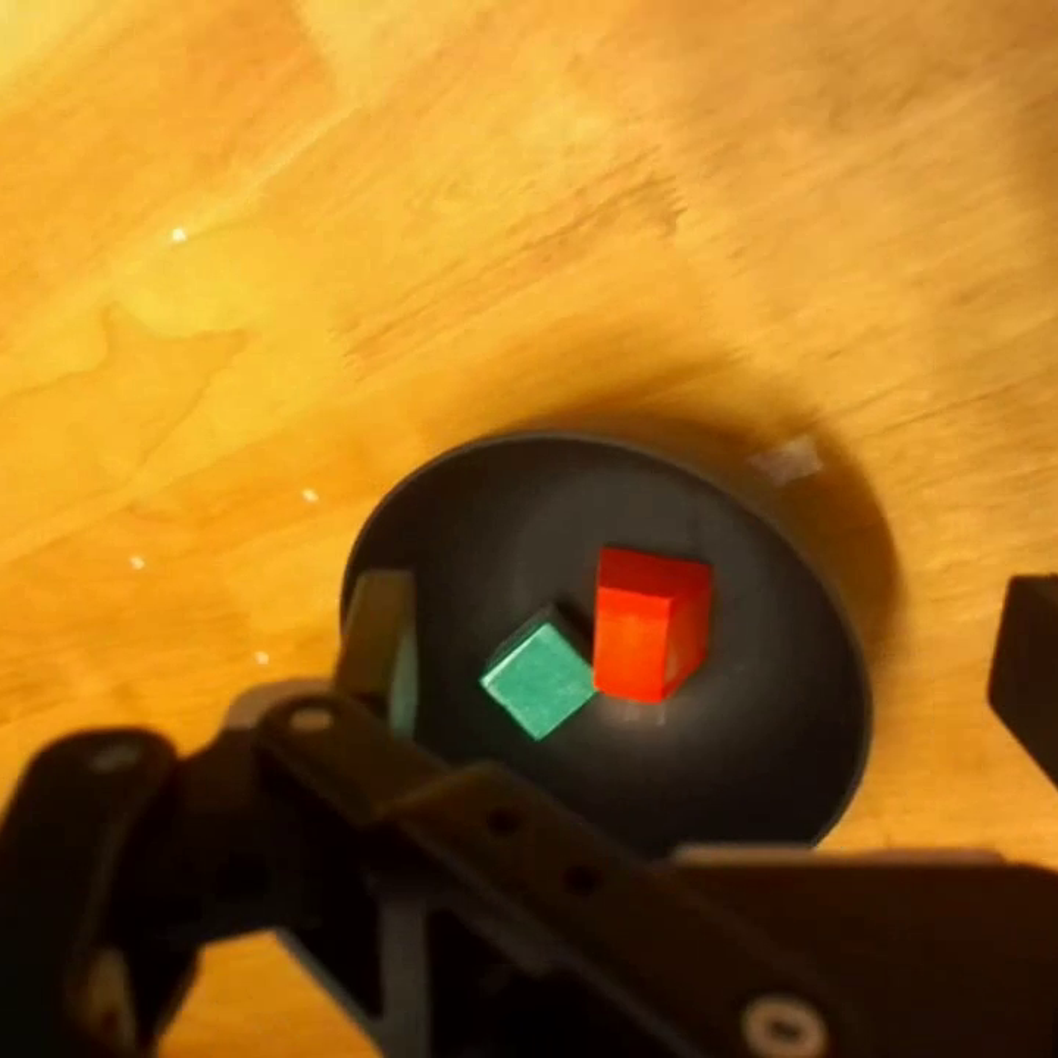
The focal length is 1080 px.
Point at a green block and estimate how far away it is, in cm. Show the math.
Location: (534, 681)
Opposite edges: (508, 640), (577, 709)
Size in pixels = sqrt((577 - 508)^2 + (709 - 640)^2) = 98 px
Real size ≈ 3.6 cm
Depth = focal length * real size / size in pixels = 1080 * 3.6 / 98 = 39.7 cm
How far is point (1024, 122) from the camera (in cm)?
27.9
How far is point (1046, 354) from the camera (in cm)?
30.1
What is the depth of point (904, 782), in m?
0.382
